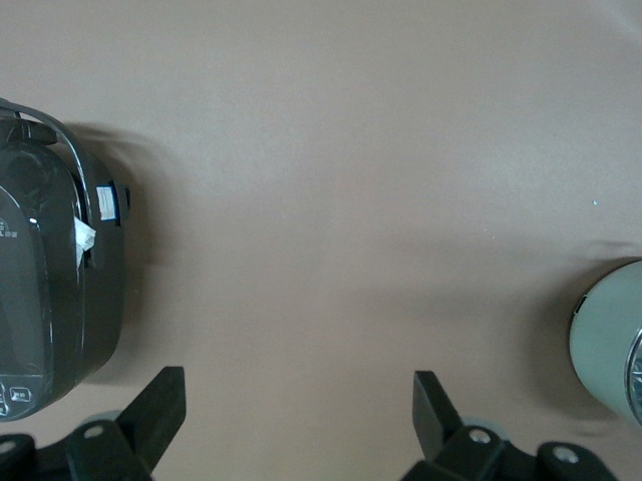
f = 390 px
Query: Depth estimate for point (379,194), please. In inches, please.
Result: 23.3in
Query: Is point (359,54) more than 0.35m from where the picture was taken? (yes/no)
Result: yes
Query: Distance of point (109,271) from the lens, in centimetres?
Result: 53.2cm
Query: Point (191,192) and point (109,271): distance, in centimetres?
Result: 16.1cm
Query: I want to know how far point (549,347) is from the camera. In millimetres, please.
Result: 618mm
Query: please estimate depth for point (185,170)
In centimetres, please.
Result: 59.3cm
